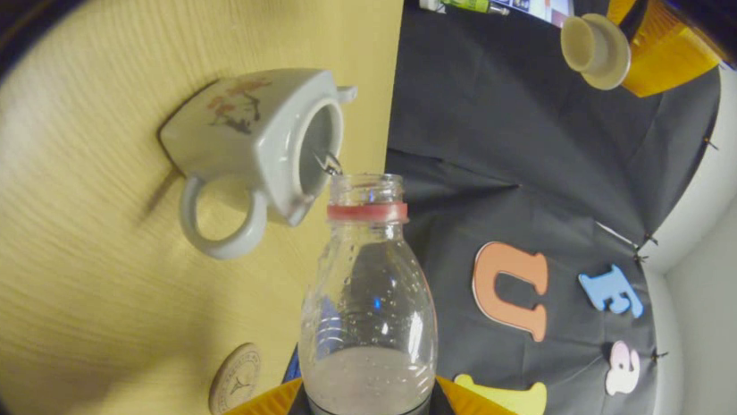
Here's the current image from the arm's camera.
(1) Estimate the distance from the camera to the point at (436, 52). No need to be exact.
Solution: 81 cm
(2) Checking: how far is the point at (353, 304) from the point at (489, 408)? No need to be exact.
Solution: 8 cm
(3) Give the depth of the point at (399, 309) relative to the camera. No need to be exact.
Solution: 10 cm
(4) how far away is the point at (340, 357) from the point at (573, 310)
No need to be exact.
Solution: 106 cm
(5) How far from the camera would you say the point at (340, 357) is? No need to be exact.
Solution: 9 cm
